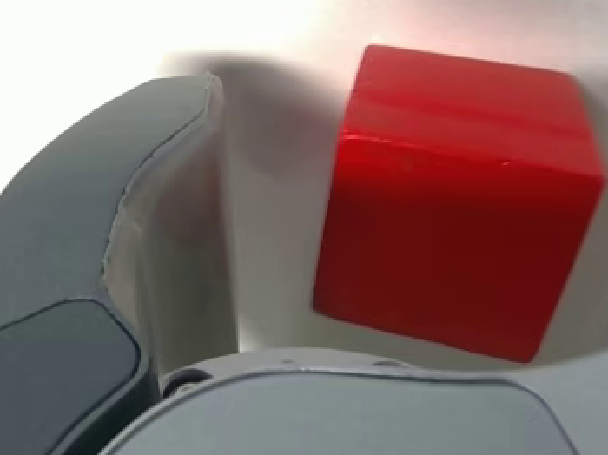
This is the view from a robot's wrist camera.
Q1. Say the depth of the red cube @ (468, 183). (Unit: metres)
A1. 0.106m

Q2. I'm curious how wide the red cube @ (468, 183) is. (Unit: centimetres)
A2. 3.9cm

